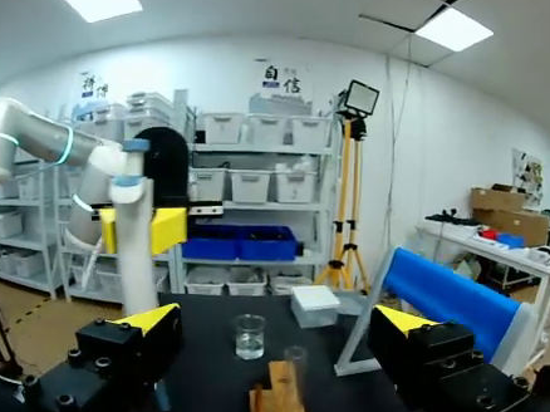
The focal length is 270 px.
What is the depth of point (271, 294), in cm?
208.4
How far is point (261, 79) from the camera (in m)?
2.299
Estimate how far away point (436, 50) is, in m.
2.049
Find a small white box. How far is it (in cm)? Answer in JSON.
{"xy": [249, 182], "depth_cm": 180.2}
